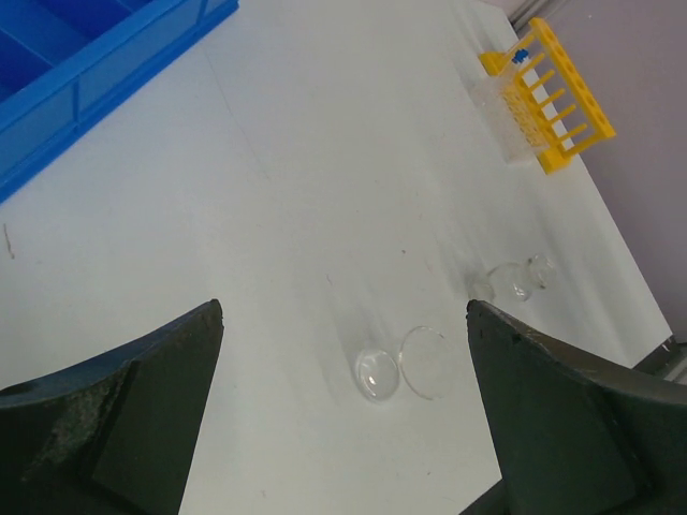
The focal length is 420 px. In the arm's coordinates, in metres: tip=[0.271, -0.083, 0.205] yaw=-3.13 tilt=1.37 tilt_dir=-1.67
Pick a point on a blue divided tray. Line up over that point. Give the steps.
Blue divided tray: pixel (75, 56)
Spot straight below the gripper: (213, 389)
Error right in the image ≈ -0.128 m
Error up in the image ≈ 0.175 m
Image right, in the arm's axes = (cos(yaw), sin(yaw)) = (cos(-3.13), sin(-3.13)) = (-1.000, -0.012)
Image up, in the arm's axes = (-sin(yaw), cos(yaw)) = (0.012, -1.000)
Move = error right × image right + error up × image up = -0.128 × (-1.000, -0.012) + 0.175 × (0.012, -1.000) = (0.130, -0.173) m
New position = tip + move = (0.271, -0.083) + (0.130, -0.173) = (0.401, -0.256) m
Length of the move = √(0.130² + (-0.173)²) = 0.216 m
Lined up before moving (within 0.02 m)? 0.216 ≥ 0.02, so no
